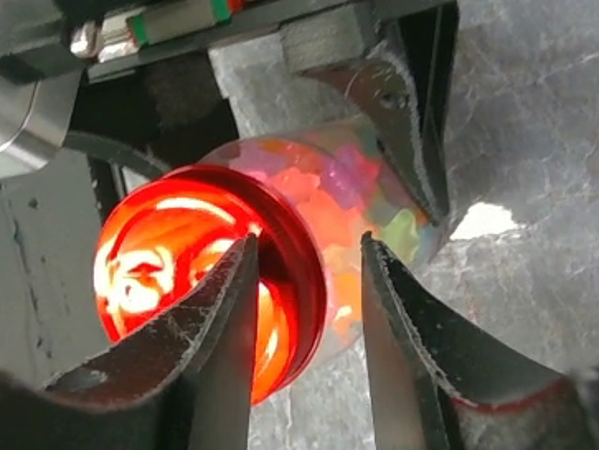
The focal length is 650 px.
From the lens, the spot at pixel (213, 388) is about 90 millimetres away.
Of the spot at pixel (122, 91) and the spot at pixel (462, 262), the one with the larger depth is the spot at pixel (462, 262).
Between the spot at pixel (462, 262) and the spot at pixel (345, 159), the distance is 96 millimetres.
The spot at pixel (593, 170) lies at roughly 239 millimetres from the camera.
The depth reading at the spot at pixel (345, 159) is 197 millimetres.
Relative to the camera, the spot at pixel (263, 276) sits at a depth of 155 millimetres.
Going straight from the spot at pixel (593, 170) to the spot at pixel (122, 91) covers 172 millimetres.
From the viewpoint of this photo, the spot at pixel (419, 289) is 114 millimetres away.
